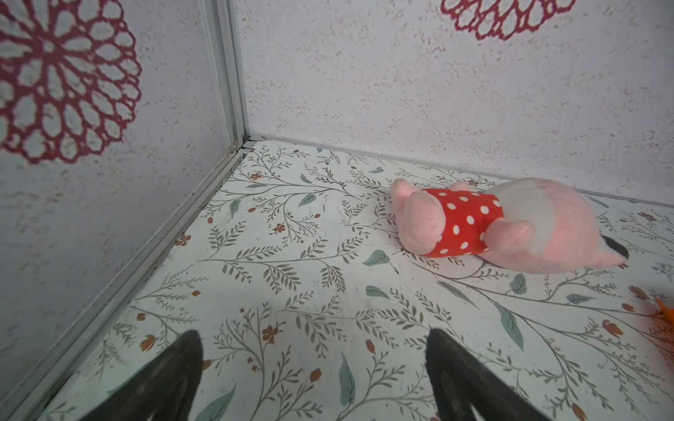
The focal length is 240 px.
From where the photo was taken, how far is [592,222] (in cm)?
20.5

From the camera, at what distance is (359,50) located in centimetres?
36.3

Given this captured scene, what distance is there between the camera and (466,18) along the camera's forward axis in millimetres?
319

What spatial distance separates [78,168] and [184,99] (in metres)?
0.165

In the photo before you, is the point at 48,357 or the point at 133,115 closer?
the point at 48,357

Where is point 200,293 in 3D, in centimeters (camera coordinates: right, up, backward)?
(-10.9, -7.4, -22.2)

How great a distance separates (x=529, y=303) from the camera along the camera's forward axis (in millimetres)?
234

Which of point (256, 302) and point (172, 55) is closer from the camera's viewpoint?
point (256, 302)

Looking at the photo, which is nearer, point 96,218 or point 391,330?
point 391,330

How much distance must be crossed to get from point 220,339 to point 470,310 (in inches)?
8.99

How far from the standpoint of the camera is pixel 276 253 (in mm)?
258

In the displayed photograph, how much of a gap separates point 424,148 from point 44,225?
504mm

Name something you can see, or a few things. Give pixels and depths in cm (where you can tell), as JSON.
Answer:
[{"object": "pink plush toy", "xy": [511, 225], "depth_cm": 19.2}, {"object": "paper plane", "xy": [666, 313]}]

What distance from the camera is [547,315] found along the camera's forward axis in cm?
22.5

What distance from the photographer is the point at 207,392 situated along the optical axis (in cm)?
17.0

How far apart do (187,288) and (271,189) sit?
0.157 meters

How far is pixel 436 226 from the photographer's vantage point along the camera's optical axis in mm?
208

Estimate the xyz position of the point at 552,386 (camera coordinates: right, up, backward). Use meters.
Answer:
(0.185, -0.131, -0.185)
